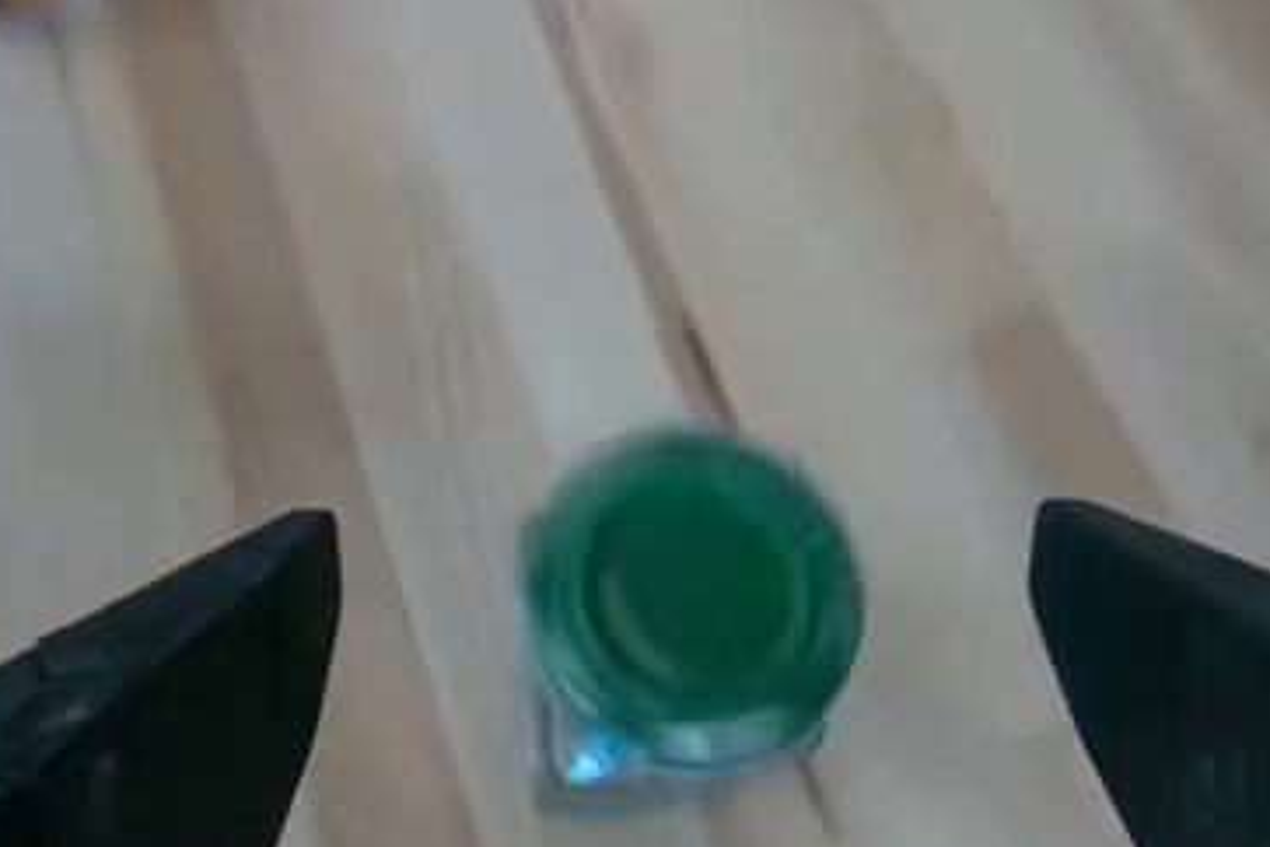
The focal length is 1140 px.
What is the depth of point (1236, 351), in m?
0.289
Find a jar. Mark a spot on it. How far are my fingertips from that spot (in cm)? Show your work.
Where the fingertips would meet: at (683, 550), depth ≈ 11.0 cm
Jar: at (683, 586), depth ≈ 14.6 cm
Forward = object depth − fingertip depth = 14.6 − 11.0 = 3.6 cm
Right of the fingertips ≈ 0.4 cm
Down from the fingertips ≈ 1.1 cm
Straight-line distance = √(forward² + right² + down²) = √(3.6² + 0.4² + 1.1²) = 3.8 cm
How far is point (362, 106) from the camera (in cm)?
30.6
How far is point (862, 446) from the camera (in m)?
0.273
